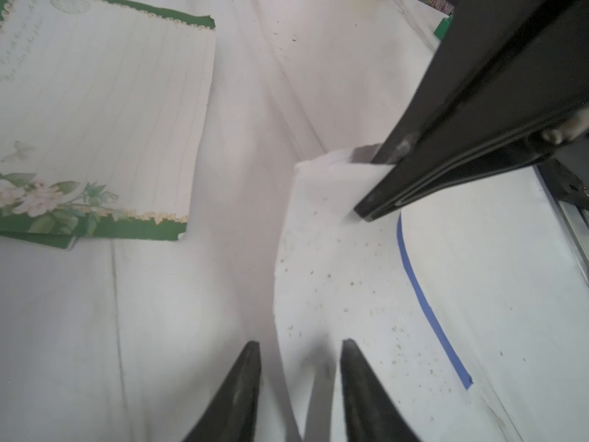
How much more forward travel do the fingers need to be level with the letter paper at (86,115)? Report lengths in centimeters. Reply in plain English.
Approx. 7.4 centimetres.
Left or right: where is the letter paper at (86,115) relative to the jaws? Reply in plain English.
The answer is left.
